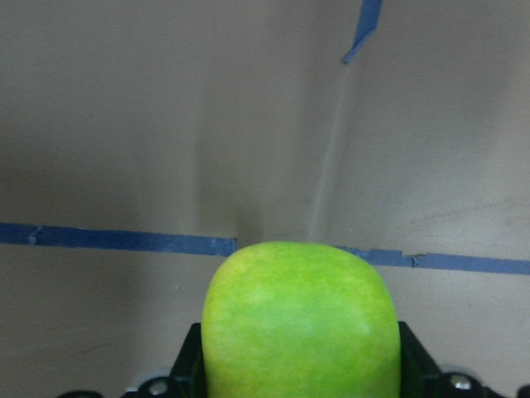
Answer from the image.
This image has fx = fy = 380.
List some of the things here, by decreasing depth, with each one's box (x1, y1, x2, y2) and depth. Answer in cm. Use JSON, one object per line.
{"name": "blue tape", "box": [337, 246, 530, 274], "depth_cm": 22.0}
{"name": "blue tape", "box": [343, 0, 383, 64], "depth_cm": 18.2}
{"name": "blue tape", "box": [0, 223, 238, 256], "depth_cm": 17.2}

